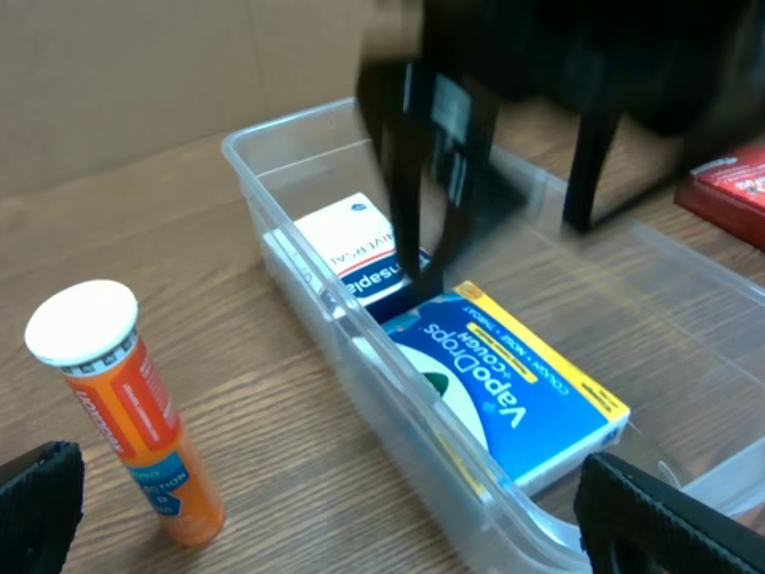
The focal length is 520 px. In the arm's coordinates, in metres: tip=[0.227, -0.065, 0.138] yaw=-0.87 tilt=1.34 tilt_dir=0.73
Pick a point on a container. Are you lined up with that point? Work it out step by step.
Container: at (700, 432)
Where the gripper would land, going straight down: below the image
Error right in the image ~ 0.167 m
Error up in the image ~ 0.097 m
Image right, in the arm's axes = (cos(yaw), sin(yaw)) = (cos(-0.87), sin(-0.87)) = (0.645, -0.764)
Image up, in the arm's axes = (-sin(yaw), cos(yaw)) = (0.764, 0.645)
Move = error right * image right + error up * image up = 0.167 * (0.645, -0.764) + 0.097 * (0.764, 0.645) = (0.182, -0.065) m
Goal = tip + move = (0.227, -0.065) + (0.182, -0.065) = (0.409, -0.130) m
Length of the move = sqrt(0.182**2 + (-0.065)**2) = 0.193 m
Lined up (within 0.02 m)? 0.193 >= 0.02, so no
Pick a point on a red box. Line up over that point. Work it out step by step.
Red box: at (757, 192)
Where the gripper would land, going straight down: below the image
Error right in the image ~ 0.280 m
Error up in the image ~ 0.261 m
Image right, in the arm's axes = (cos(yaw), sin(yaw)) = (cos(-0.87), sin(-0.87)) = (0.645, -0.764)
Image up, in the arm's axes = (-sin(yaw), cos(yaw)) = (0.764, 0.645)
Move = error right * image right + error up * image up = 0.280 * (0.645, -0.764) + 0.261 * (0.764, 0.645) = (0.380, -0.046) m
Goal = tip + move = (0.227, -0.065) + (0.380, -0.046) = (0.607, -0.111) m
Length of the move = sqrt(0.380**2 + (-0.046)**2) = 0.383 m
Lined up already (within 0.02 m)? 0.383 >= 0.02, so no
